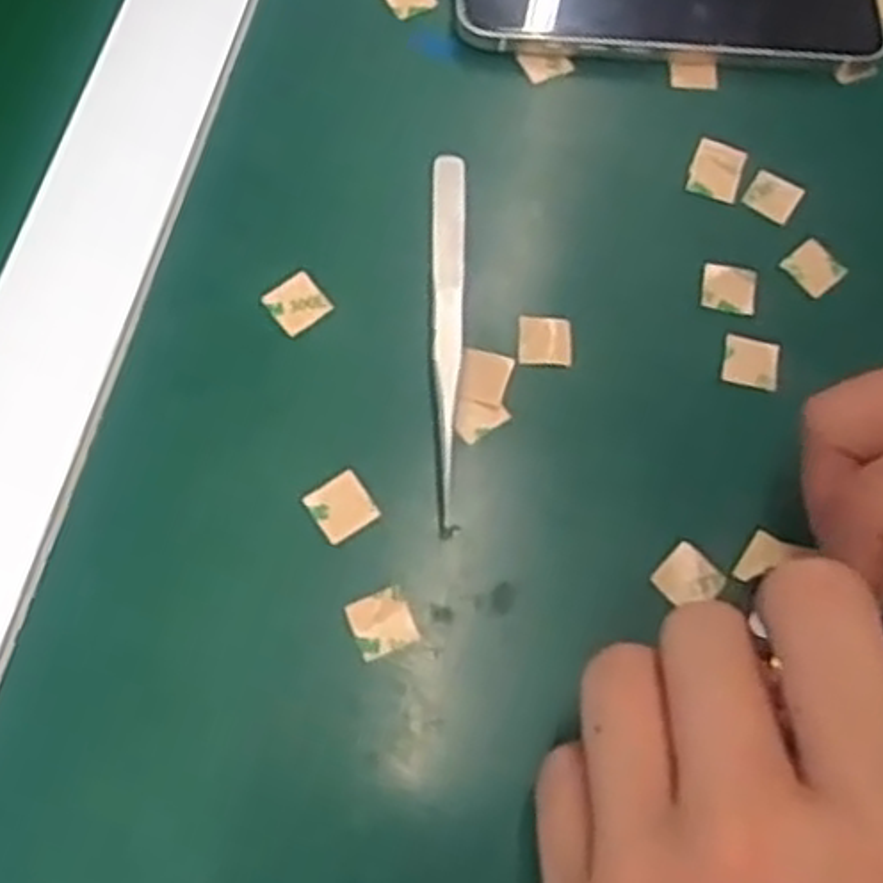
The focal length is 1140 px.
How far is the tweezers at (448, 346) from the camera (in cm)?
32.8
